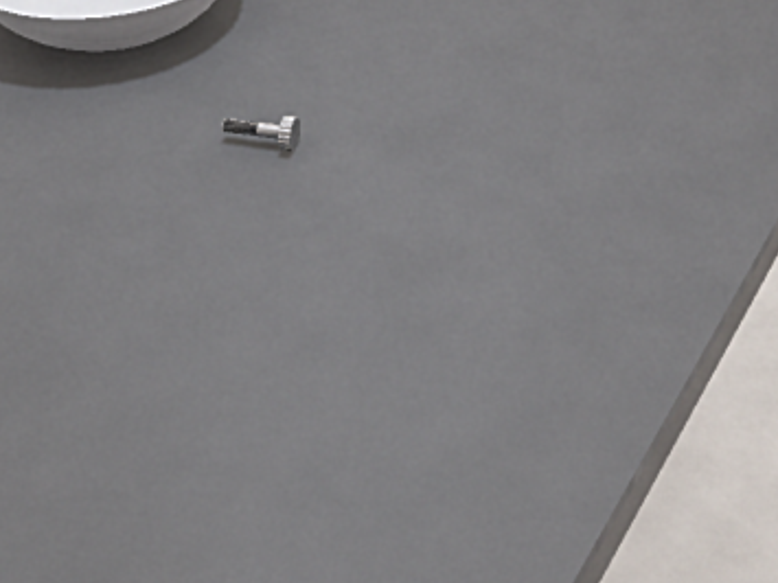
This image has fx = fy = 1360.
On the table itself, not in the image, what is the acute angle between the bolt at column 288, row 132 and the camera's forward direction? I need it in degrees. 74
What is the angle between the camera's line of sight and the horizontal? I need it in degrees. 40
